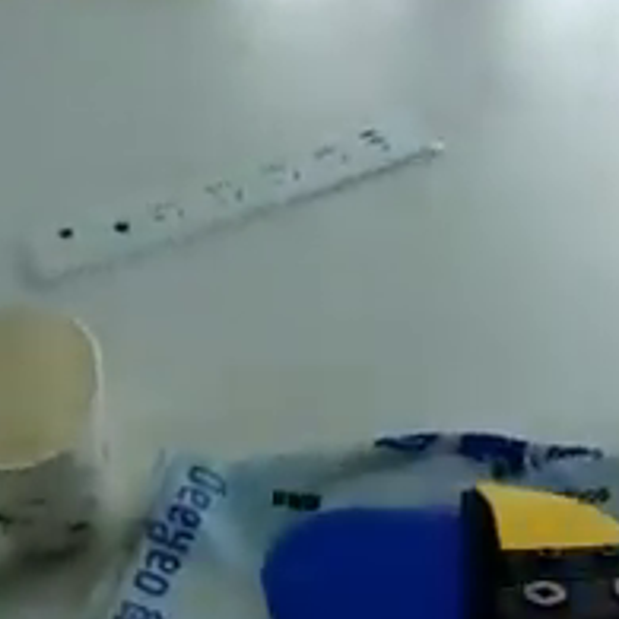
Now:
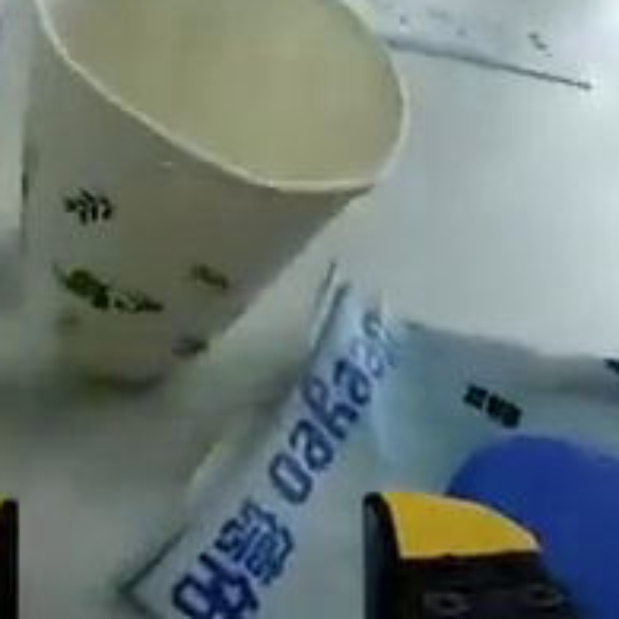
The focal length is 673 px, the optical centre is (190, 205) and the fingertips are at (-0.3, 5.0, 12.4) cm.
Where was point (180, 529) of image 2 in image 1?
out of view
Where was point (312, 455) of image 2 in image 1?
[165, 567]
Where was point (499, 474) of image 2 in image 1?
[296, 551]
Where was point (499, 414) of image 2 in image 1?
[301, 504]
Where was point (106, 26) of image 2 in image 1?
out of view
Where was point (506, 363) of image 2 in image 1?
[301, 468]
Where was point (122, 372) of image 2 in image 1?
[49, 549]
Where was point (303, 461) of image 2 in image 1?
[159, 572]
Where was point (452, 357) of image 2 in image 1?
[260, 476]
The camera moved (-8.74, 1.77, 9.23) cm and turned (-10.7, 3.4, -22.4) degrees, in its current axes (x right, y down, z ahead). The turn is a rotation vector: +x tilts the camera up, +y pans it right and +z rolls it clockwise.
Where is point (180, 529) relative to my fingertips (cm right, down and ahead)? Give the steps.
In image 1: out of view, so can't triangulate
Depth by eye: about 12.1 cm
Right of the camera: about -0.2 cm
Down from the camera: about 6.3 cm
Offset = (right, down, depth) - fingertips = (-0.2, 6.3, 12.1) - (-0.3, 5.0, 12.4) = (0.1, 1.3, -0.3) cm
Between the fingers? maybe
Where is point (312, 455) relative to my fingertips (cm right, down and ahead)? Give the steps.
In image 1: (165, 567)
Lens distortion: too large to triangulate
Depth by eye: about 13.4 cm
Right of the camera: about 2.6 cm
Down from the camera: about 5.3 cm
Offset = (right, down, depth) - fingertips = (2.6, 5.3, 13.4) - (-0.3, 5.0, 12.4) = (2.9, 0.3, 1.0) cm
Between the fingers? maybe
